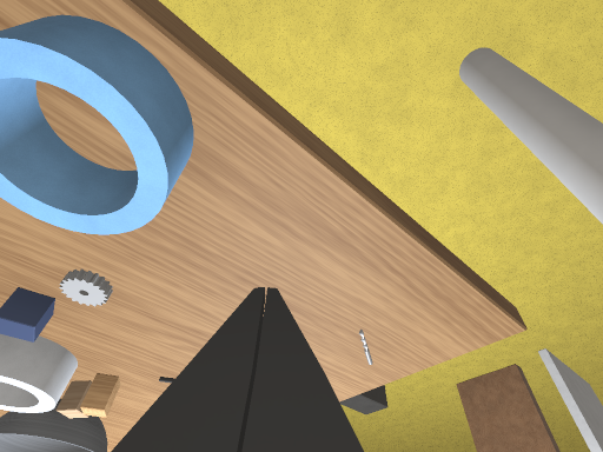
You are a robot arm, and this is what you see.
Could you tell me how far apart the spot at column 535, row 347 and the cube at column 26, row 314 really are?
~2105 millimetres.
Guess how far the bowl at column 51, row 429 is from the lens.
~439 millimetres.
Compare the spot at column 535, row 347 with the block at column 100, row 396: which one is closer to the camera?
The block at column 100, row 396.
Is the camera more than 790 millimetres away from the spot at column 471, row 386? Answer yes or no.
Yes.
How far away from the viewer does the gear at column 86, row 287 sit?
~299 millimetres.
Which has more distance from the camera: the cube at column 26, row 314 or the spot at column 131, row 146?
The cube at column 26, row 314.
